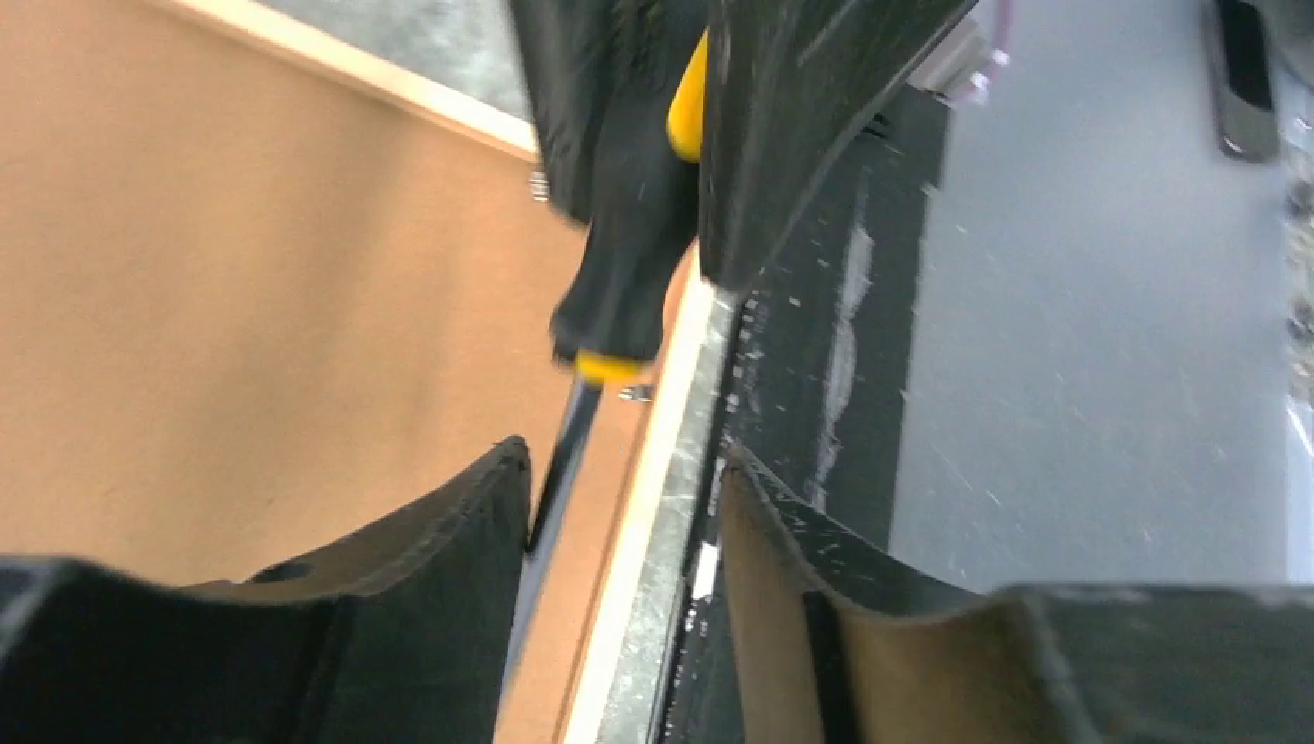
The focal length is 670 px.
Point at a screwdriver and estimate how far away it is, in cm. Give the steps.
Position in the image: (605, 326)
Opposite edges: (551, 335), (653, 361)
Span in pixels = √((653 - 551)² + (361 - 335)²) = 105 px
Real span ≈ 1.8 cm
Depth = focal length × real span / span in pixels = 670 × 1.8 / 105 = 11.5 cm
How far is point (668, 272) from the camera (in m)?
0.112
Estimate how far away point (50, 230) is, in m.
0.282
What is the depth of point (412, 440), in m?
0.319
